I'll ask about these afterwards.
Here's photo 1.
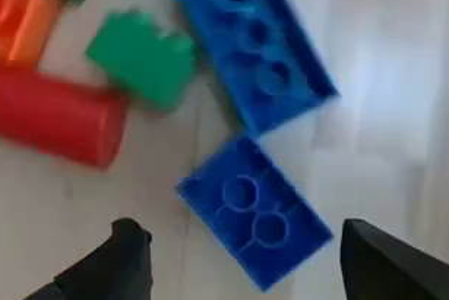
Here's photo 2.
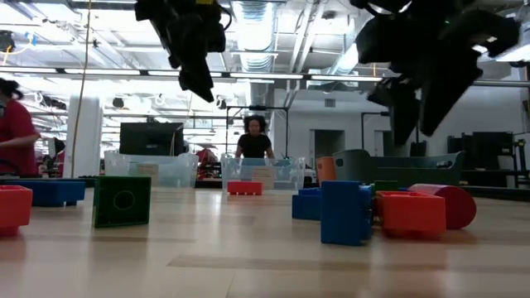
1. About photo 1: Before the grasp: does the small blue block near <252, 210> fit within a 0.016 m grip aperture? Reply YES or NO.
NO
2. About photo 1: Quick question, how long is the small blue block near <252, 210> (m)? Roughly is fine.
approximately 0.05 m
